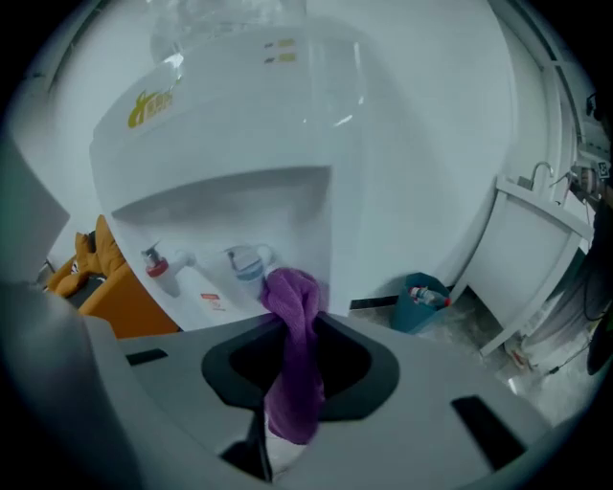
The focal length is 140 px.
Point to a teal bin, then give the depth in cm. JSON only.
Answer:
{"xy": [421, 300], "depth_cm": 51.3}

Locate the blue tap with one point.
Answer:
[248,262]

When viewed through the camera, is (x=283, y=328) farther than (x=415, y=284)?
No

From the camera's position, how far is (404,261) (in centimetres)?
58.5

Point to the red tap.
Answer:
[158, 262]

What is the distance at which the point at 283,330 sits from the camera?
9.2 cm

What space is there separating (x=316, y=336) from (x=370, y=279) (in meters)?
0.63

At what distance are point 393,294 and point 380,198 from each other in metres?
0.56

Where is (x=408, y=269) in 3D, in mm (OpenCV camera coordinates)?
(486, 129, 612)

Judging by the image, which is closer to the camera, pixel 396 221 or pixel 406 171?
pixel 406 171

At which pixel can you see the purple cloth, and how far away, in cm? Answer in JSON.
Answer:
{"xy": [290, 356], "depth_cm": 9.0}

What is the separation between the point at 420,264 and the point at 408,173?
0.45 metres

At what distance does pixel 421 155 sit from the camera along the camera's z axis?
0.35 meters

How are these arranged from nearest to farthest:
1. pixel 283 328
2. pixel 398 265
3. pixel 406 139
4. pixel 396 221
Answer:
1. pixel 283 328
2. pixel 406 139
3. pixel 396 221
4. pixel 398 265

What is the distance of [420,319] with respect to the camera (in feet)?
1.57

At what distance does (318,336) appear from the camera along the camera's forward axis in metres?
0.10

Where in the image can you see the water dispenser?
[286, 133]

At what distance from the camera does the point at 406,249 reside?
1.797 feet

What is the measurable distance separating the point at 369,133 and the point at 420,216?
354mm

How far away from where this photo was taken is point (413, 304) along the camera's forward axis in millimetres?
500

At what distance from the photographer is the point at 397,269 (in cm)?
61.1

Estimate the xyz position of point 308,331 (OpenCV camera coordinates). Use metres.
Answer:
(0.001, 0.063, 0.094)
